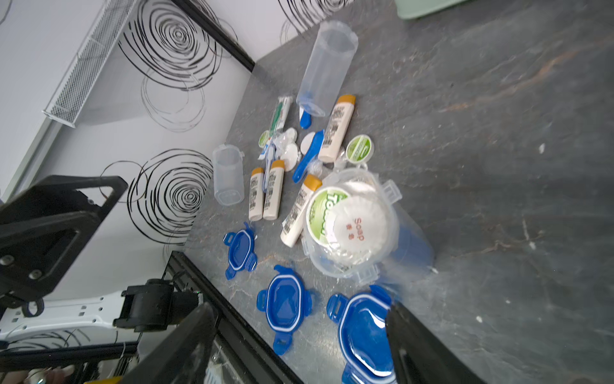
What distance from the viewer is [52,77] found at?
0.53 metres

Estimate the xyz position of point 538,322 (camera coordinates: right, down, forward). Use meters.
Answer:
(0.195, 0.100, 0.175)

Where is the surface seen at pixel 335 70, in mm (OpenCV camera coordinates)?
(66, -216, 413)

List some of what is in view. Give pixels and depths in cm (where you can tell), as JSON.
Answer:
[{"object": "blue four-tab plastic lid", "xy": [364, 332], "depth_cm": 25.6}, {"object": "round green-labelled tin", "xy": [324, 212], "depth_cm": 17.7}, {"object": "white soap disc", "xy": [360, 229], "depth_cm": 14.8}, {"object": "upright clear plastic jar", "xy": [349, 252]}]

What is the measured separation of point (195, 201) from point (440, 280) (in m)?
0.78

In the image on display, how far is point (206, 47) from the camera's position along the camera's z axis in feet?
2.54

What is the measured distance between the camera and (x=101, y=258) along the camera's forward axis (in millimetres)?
628

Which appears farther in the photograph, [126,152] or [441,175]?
[126,152]

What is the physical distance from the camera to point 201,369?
82 millimetres

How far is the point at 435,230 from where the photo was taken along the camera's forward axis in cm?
24.4

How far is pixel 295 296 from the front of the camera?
0.34m

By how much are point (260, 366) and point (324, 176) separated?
0.30 meters

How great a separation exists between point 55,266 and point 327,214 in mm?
237

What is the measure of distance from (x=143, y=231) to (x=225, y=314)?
0.44 meters

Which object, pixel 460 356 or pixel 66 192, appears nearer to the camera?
pixel 460 356

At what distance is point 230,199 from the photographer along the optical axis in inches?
20.96

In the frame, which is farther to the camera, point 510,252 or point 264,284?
point 264,284

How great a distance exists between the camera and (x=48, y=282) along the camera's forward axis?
7.25 inches
